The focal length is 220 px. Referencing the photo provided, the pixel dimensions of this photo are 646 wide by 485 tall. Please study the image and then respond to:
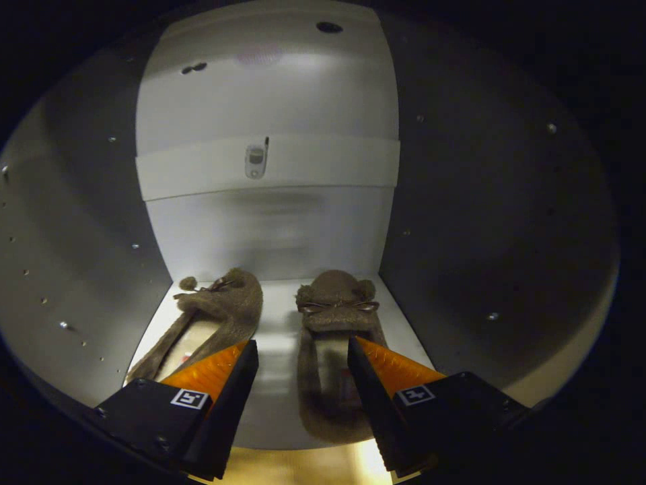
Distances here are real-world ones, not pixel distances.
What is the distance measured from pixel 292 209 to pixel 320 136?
0.108 meters

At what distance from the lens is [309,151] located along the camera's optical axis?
23.5 cm

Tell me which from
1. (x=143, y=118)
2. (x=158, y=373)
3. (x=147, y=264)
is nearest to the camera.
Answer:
(x=158, y=373)

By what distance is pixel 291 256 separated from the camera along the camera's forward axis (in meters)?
0.309

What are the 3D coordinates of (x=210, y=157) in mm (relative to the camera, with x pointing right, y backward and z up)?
(-130, -220, 119)

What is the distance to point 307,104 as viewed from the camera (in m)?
0.205

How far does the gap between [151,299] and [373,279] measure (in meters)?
0.342

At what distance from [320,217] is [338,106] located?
16.4 centimetres

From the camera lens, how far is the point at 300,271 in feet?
1.071

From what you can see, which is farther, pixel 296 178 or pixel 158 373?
pixel 296 178

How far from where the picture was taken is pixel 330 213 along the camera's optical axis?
0.280 meters

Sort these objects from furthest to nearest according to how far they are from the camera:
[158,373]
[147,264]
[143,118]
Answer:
[147,264] → [143,118] → [158,373]

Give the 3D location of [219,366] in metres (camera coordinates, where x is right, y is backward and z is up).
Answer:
(-0.055, -0.092, -0.077)

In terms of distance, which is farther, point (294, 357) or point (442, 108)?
point (294, 357)

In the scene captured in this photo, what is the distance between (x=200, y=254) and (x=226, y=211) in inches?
3.72

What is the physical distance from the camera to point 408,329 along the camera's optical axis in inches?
9.30

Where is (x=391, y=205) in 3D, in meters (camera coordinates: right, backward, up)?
(0.093, -0.281, 0.057)

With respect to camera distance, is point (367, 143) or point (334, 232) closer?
point (367, 143)

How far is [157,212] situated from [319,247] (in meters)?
0.242

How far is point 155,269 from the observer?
0.860 feet

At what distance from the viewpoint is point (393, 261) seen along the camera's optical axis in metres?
0.293

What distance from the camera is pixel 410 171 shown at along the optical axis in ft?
0.742

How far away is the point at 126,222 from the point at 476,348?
40.4 centimetres
